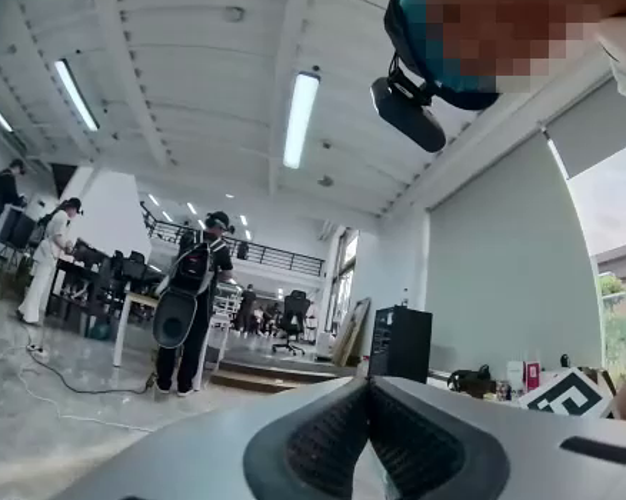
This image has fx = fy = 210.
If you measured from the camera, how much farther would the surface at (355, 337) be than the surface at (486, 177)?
1.60 m
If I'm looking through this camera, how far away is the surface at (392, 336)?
1.61 m
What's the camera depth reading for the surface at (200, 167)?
3.79 m
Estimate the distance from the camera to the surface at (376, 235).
4.11 m
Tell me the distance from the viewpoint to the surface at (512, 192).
1.48 m
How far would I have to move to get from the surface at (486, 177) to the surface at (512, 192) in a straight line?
0.46 m
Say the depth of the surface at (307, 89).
1.75 m
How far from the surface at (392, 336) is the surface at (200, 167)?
4.10 m
